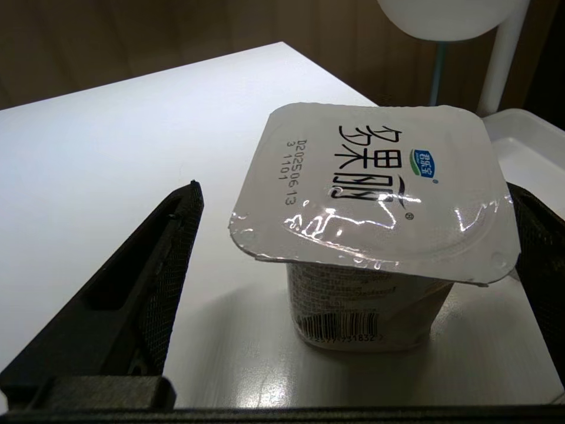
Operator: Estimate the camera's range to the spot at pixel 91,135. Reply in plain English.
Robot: The camera is 25.9 centimetres from the spot at pixel 91,135.
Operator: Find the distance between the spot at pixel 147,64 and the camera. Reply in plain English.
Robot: The depth is 55.8 centimetres.
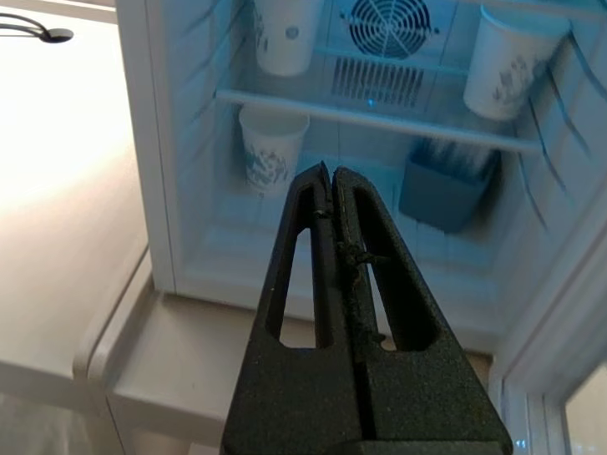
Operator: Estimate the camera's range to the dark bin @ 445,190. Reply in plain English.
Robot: The camera is 56.0 centimetres from the dark bin @ 445,190.
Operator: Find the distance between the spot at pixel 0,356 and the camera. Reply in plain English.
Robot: The depth is 49.9 centimetres.
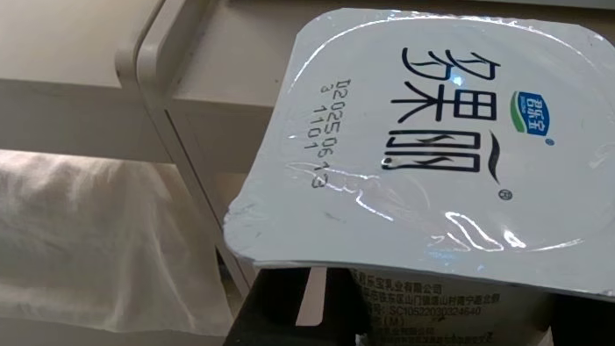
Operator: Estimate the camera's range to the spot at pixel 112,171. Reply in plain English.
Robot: The camera is 76.0 centimetres from the spot at pixel 112,171.
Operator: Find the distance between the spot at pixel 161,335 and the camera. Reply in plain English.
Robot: The depth is 92.3 centimetres.
